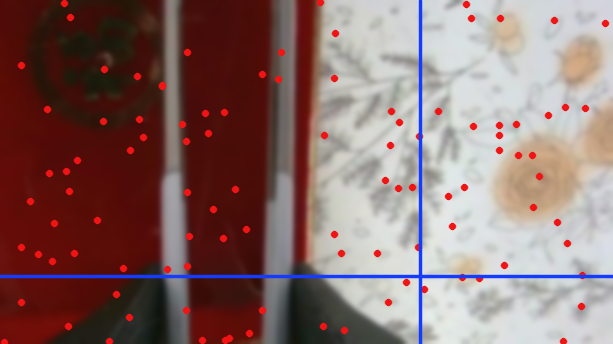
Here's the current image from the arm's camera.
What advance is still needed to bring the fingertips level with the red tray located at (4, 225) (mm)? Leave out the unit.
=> 71
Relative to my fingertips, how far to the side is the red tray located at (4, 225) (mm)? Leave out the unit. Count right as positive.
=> -96
